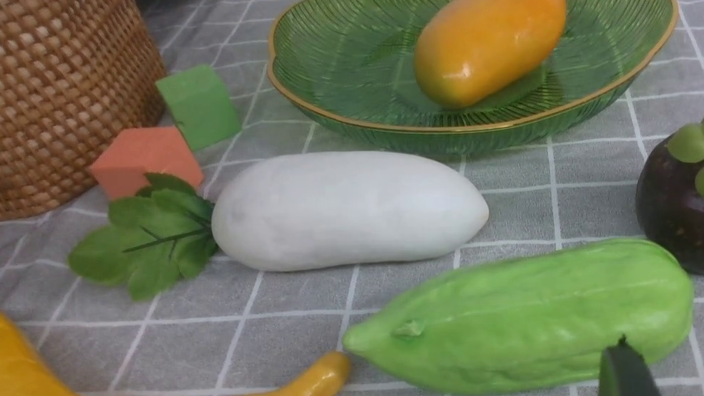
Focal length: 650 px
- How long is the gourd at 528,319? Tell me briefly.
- End to end, the gourd at 528,319 spans about 4.8 in.
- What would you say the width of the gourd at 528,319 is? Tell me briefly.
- From the image, the width of the gourd at 528,319 is estimated at 1.9 in.
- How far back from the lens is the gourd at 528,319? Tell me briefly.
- The gourd at 528,319 lies at roughly 8.9 in from the camera.
